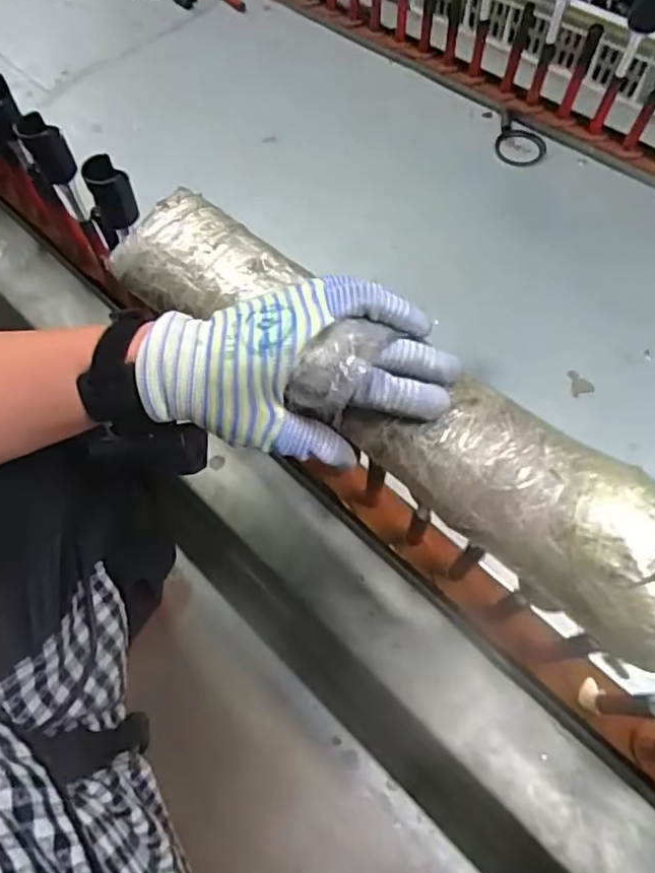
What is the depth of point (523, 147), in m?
0.91
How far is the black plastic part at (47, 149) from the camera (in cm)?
64.2
